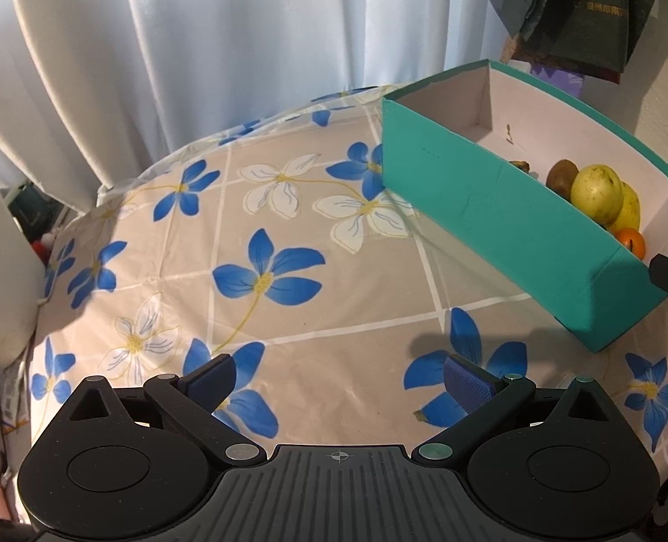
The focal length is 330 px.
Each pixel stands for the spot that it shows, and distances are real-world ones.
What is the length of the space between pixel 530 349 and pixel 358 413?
15.1 cm

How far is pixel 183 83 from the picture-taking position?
15.39 inches

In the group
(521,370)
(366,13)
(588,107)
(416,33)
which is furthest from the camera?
(416,33)

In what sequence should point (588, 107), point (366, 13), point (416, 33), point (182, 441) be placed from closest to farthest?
point (182, 441) → point (588, 107) → point (366, 13) → point (416, 33)

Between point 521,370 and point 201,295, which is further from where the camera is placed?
point 201,295

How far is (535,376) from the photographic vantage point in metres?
0.219

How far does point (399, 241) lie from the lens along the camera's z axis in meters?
0.303

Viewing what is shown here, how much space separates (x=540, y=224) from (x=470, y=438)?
0.658ft

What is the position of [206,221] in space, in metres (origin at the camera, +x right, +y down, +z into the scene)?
(-0.146, -0.057, 0.353)

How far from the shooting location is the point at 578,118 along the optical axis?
0.896ft

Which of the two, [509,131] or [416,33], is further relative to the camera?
[416,33]

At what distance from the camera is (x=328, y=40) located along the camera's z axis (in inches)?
16.72

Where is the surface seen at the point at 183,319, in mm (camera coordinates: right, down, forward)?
(-142, 45, 285)

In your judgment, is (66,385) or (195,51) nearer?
(66,385)

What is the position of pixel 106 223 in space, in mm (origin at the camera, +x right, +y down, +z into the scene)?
(-326, -70, 385)

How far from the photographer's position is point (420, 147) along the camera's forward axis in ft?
0.869

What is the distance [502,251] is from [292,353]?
0.199 metres

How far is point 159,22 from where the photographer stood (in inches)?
11.48

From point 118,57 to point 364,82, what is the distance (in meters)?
0.410

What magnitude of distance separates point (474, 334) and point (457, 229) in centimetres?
10.1

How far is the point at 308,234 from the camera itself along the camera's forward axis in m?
0.323

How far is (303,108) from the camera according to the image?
45.8 cm

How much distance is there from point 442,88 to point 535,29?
0.613ft
